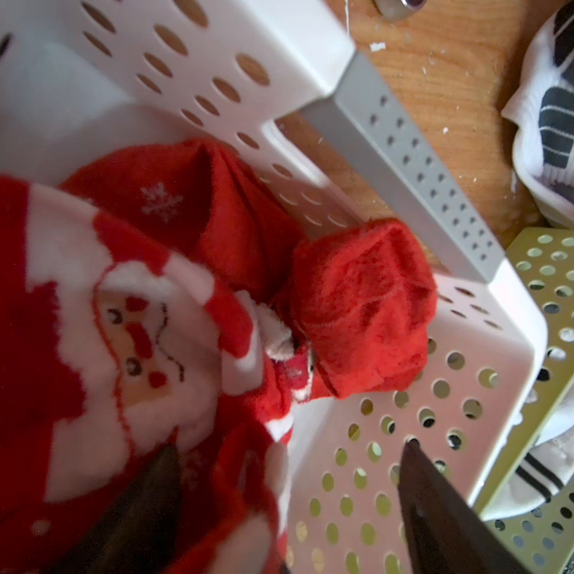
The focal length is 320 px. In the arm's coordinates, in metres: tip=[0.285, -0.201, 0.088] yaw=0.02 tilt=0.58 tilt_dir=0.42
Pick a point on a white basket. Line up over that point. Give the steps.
White basket: at (60, 62)
Where the gripper would land: (273, 440)
Offset right in the image ≈ -0.044 m
Offset up in the image ≈ 0.108 m
Image right, in the arm's axes = (cos(yaw), sin(yaw)) = (cos(0.02), sin(0.02)) = (1.000, 0.020)
Image up, in the arm's axes = (-sin(yaw), cos(yaw)) = (-0.020, 1.000)
Move = offset right × image right + offset up × image up = -0.044 × (1.000, 0.020) + 0.108 × (-0.020, 1.000) = (-0.046, 0.107) m
New position = tip + move = (0.285, -0.201) + (-0.046, 0.107) = (0.239, -0.094) m
Distance to move = √((-0.046)² + 0.107²) = 0.116 m
Already lined up (within 0.02 m)? 0.116 ≥ 0.02, so no
